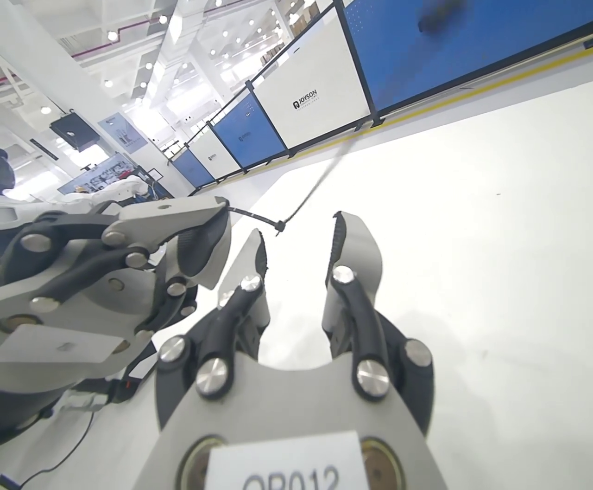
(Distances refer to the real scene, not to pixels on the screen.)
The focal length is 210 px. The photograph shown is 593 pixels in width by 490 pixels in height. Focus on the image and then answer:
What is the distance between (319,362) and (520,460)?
14.5 centimetres

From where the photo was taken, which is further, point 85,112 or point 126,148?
point 126,148

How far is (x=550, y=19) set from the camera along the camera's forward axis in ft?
3.53

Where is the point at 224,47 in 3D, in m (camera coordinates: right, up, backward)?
(-1.848, 3.817, -4.338)

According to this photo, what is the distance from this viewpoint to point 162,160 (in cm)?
373.2

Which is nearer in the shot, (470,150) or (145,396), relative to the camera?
(470,150)

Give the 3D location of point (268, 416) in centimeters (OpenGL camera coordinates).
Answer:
(-1.1, -4.7, -5.2)

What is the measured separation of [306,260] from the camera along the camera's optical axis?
326 millimetres

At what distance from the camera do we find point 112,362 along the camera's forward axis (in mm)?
121

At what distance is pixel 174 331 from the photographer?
369mm

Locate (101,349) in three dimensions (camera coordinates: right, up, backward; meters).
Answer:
(-0.116, -0.066, -0.114)

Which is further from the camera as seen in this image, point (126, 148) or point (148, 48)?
point (148, 48)

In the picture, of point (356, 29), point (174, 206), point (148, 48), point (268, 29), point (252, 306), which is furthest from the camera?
point (268, 29)

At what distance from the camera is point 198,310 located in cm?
37.7

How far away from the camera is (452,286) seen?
0.20m

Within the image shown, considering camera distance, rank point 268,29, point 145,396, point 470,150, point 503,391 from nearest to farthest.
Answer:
1. point 503,391
2. point 470,150
3. point 145,396
4. point 268,29

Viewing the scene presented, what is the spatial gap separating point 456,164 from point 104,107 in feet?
14.68

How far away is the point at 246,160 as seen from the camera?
3140mm

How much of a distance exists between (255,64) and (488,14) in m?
4.86

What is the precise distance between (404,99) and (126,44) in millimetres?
4696

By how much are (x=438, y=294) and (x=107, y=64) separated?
5486 millimetres

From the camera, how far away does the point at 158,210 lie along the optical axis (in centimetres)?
10.7

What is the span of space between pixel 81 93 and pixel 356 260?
14.588ft
